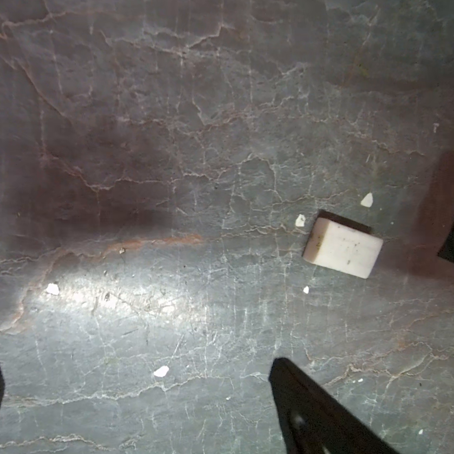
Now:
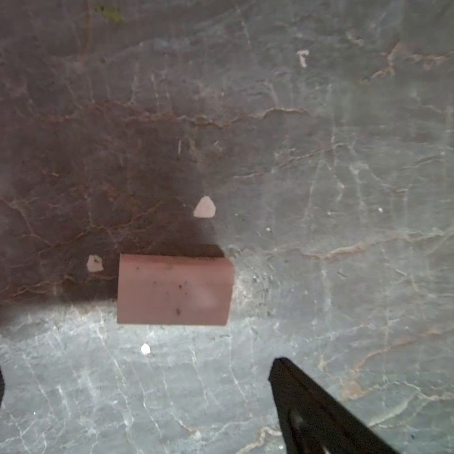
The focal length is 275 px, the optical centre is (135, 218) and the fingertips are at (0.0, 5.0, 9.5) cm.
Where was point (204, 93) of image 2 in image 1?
[389, 130]
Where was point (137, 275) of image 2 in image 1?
[336, 231]
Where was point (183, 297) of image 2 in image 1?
[354, 252]
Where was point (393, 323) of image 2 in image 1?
[431, 300]
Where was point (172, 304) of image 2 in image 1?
[348, 256]
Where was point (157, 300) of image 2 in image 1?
[341, 251]
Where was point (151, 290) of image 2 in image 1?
[340, 244]
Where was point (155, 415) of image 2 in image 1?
[294, 343]
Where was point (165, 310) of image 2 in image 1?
[343, 259]
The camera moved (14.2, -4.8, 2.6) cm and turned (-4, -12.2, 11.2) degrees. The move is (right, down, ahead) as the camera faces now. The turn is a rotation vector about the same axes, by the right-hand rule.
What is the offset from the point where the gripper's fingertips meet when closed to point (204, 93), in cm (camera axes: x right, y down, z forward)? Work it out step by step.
In image 1: (389, 130)
Lens distortion: small
Corrected for the turn = (389, 130) rotated by (4, 12.2, -11.2) degrees = (506, 10)
Disparity in x = 506 - 204 = 302 px
Pixels from centre = 506 - 135 = 371 px
Depth = (focal length · move right - pixels from centre · move ahead) / disparity = (275 · 14.2 - 371 · 2.6) / 302 = (3905 - 964.6) / 302 = 2940.4 / 302 = 9.7 cm
Right of the camera ≈ 2.4 cm
Down from the camera ≈ -4.2 cm
From the fingertips = (right, down, depth) - fingertips = (2.4, -4.2, 9.7) - (0.0, 5.0, 9.5) = (2.4, -9.2, 0.2) cm
Is that point where the fingertips would close? no
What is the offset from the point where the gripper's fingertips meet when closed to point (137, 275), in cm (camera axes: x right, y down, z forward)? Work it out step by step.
In image 1: (336, 231)
Lens distortion: small
Corrected for the turn = (336, 231) rotated by (4, 12.2, -11.2) degrees = (442, 158)
Disparity in x = 442 - 137 = 305 px
Pixels from centre = 442 - 135 = 307 px
Depth = (focal length · move right - pixels from centre · move ahead) / disparity = (275 · 14.2 - 307 · 2.6) / 305 = (3905 - 798.2) / 305 = 3106.8 / 305 = 10.2 cm
Right of the camera = (x - centre x) · depth / focal length = (137 - 135) · 10.2 / 275 = 0.1 cm
Down from the camera = (y - centre y) · depth / focal length = (275 - 218) · 10.2 / 275 = 2.1 cm
From the fingertips = (right, down, depth) - fingertips = (0.1, 2.1, 10.2) - (0.0, 5.0, 9.5) = (0.1, -2.9, 0.7) cm
Is that point where the fingertips would close? no
